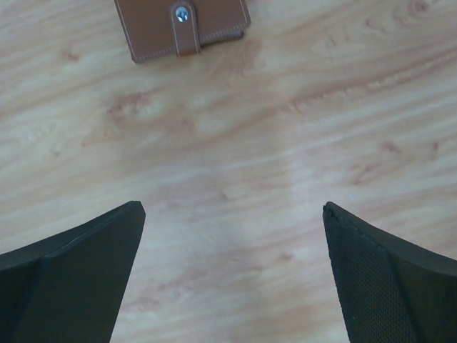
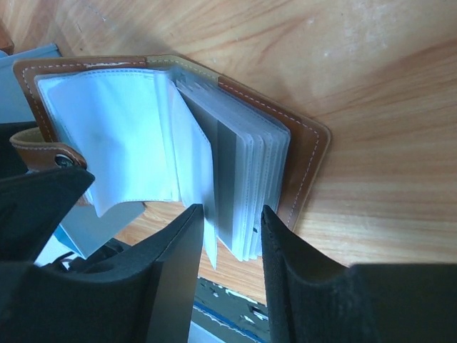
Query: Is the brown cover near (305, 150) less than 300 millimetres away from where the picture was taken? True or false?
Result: True.
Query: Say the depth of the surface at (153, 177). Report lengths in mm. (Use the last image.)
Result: 182
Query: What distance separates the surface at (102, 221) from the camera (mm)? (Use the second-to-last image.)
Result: 117
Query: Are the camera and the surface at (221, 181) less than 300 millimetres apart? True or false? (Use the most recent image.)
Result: True.
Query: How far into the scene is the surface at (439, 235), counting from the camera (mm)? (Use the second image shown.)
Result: 108
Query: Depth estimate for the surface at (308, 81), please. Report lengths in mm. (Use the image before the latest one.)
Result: 274
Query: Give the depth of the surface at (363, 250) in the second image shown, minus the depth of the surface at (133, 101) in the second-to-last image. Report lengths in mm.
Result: -152
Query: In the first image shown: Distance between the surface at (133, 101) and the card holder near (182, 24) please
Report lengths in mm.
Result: 85
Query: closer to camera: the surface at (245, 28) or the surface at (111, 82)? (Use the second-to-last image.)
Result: surface at (245, 28)
